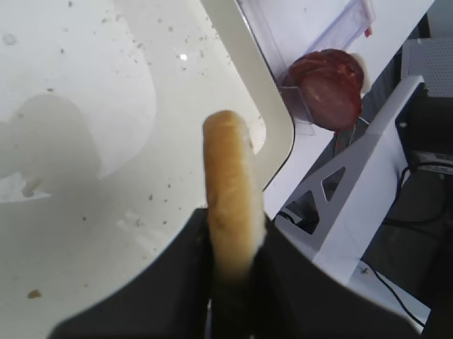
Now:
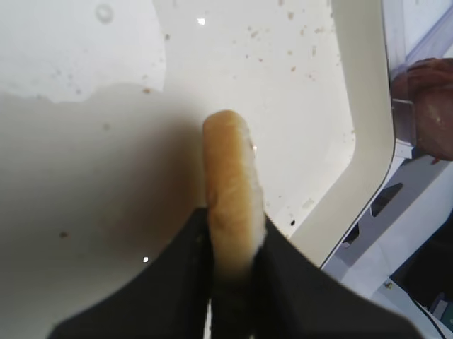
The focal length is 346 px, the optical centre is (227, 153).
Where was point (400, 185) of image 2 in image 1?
[344, 169]
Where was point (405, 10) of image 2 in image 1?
[293, 17]
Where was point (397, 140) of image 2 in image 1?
[296, 119]
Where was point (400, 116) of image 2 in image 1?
[292, 100]
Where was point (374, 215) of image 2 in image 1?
[328, 199]
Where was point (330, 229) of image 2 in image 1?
hidden
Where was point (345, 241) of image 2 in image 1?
[311, 228]
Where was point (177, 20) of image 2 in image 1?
[70, 39]
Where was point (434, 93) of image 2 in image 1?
[309, 77]
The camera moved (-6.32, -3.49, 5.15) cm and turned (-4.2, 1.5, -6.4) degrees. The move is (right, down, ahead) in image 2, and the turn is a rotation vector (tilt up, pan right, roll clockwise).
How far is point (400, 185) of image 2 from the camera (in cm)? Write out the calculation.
Match in image 1: (344, 169)
Lens distortion: small
Without the rotation = (344, 169) rotated by (4.2, -1.5, 6.4) degrees = (333, 156)
Parallax in x = 333 - 400 = -67 px
Pixels from centre = 333 - 227 = 106 px
Depth = (focal length × move right - pixels from centre × move ahead) / parallax = (346 × (-6.32) - 106 × 5.15) / (-67) = (-2186.72 - 545.9) / (-67) = -2732.62 / (-67) = 40.8 cm
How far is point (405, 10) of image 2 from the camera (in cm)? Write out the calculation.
Match in image 1: (293, 17)
Lens distortion: small
Without the rotation = (293, 17) rotated by (4.2, -1.5, 6.4) degrees = (302, -4)
Parallax in x = 302 - 405 = -103 px
Pixels from centre = 302 - 227 = 75 px
Depth = (focal length × move right - pixels from centre × move ahead) / parallax = (346 × (-6.32) - 75 × 5.15) / (-103) = (-2186.72 - 386.25) / (-103) = -2572.97 / (-103) = 25.0 cm
